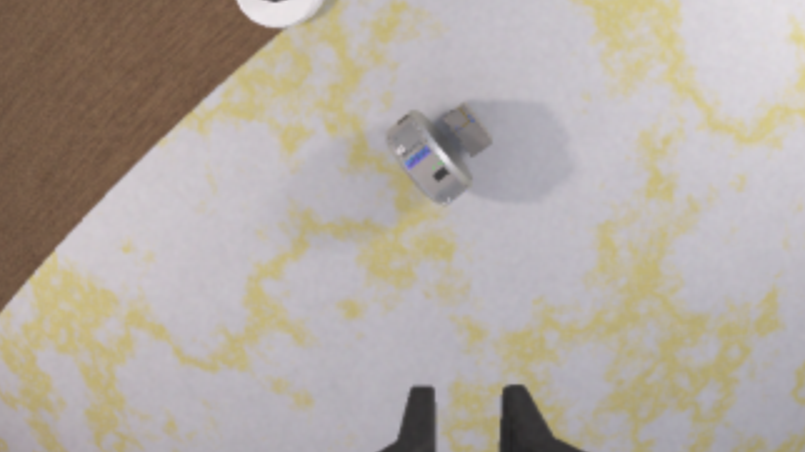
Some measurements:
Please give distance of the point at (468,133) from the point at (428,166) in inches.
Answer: About 2 in
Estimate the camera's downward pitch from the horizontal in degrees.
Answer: About 73 degrees
